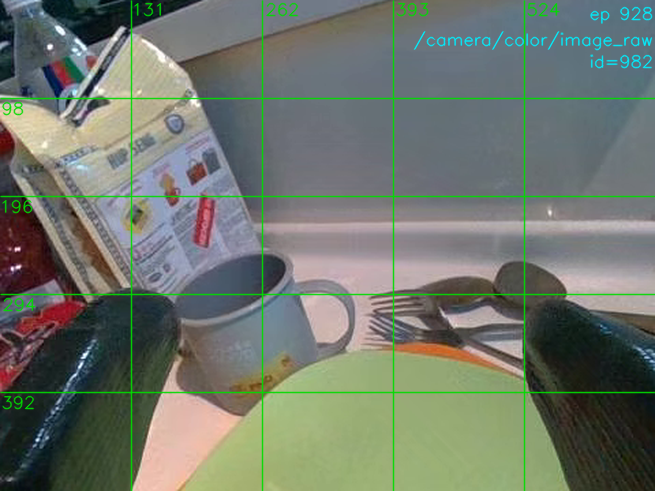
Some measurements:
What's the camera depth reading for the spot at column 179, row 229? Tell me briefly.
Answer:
43.4 centimeters from the camera.
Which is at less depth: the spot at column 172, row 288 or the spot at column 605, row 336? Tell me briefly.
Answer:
The spot at column 605, row 336.
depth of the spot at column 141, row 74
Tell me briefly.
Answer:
44.4 centimeters, roughly.
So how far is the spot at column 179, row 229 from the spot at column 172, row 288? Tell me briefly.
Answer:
Just about 4.7 centimeters.
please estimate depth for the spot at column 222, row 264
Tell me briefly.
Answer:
That's 38.7 centimeters.
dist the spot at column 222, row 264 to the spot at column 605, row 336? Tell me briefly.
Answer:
~32.8 centimeters
